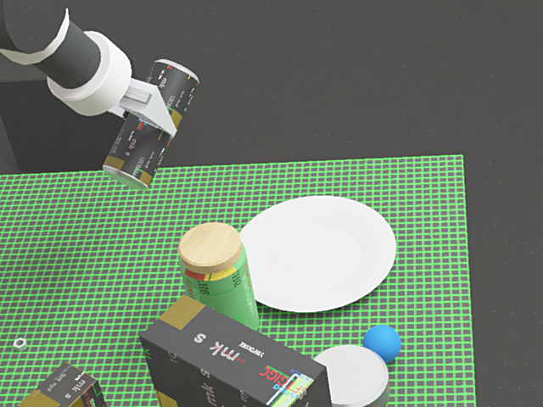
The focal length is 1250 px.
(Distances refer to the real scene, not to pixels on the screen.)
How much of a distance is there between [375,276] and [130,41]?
225.7 centimetres

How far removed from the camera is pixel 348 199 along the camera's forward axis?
1480 mm

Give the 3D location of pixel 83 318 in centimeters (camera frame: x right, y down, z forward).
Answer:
(-21.2, 13.0, 141.0)

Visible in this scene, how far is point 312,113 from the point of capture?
3166mm

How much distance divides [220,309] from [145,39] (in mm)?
2306

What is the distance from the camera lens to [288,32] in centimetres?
345.0

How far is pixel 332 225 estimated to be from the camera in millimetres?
1465

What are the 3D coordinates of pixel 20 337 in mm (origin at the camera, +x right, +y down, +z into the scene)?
(-278, 149, 1390)

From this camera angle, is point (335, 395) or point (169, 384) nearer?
point (169, 384)

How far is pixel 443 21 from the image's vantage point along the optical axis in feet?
11.14

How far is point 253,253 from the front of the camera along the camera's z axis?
1439 millimetres

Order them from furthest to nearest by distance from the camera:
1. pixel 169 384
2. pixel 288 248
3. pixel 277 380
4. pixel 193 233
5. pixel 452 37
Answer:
pixel 452 37
pixel 288 248
pixel 193 233
pixel 169 384
pixel 277 380

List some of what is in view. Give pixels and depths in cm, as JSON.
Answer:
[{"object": "jar", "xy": [218, 271], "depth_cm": 126.9}, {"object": "can", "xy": [355, 376], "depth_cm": 125.2}]

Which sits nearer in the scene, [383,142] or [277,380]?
[277,380]

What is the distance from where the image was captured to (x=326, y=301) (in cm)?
136.5

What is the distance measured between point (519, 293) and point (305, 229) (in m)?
1.26

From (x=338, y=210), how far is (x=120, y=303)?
27.6 cm

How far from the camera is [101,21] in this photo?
361.2 cm
